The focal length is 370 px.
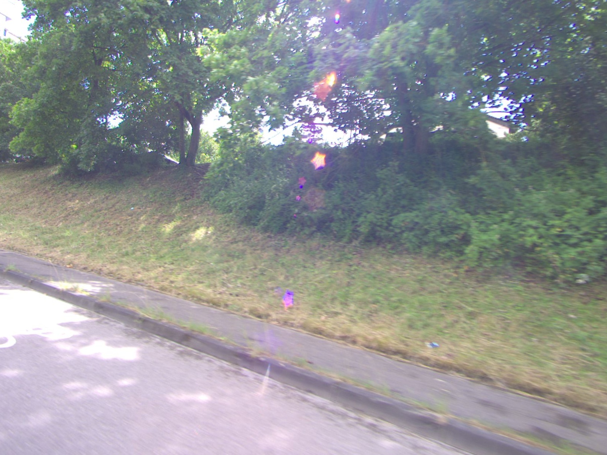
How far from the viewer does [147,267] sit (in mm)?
8552

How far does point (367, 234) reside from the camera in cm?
864

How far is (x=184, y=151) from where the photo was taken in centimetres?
1676

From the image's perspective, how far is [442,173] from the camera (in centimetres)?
1032

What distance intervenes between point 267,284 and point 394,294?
2423mm

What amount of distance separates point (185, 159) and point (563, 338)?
50.0 feet

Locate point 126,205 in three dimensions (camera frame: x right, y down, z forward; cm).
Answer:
(-653, -78, 1361)

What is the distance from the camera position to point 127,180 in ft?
55.7

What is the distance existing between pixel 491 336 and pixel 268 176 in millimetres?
8978

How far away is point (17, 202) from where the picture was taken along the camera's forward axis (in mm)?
16415

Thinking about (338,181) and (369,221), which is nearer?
(369,221)

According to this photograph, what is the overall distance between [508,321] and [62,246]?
1104cm

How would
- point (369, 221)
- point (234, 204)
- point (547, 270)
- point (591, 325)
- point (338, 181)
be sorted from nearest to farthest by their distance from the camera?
point (591, 325)
point (547, 270)
point (369, 221)
point (234, 204)
point (338, 181)

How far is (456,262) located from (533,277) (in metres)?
1.26

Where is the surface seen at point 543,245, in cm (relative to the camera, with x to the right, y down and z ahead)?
(461, 33, 738)

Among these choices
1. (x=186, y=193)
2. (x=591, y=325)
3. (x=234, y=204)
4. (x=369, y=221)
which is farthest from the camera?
(x=186, y=193)

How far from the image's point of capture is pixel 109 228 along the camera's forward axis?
11.9m

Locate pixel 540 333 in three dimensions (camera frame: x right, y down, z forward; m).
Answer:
(3.34, 1.45, 5.41)

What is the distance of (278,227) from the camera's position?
32.5 ft

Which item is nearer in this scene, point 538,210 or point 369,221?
point 538,210

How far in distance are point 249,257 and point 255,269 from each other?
0.59m

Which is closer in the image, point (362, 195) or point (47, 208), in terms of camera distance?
point (362, 195)

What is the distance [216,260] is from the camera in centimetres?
878
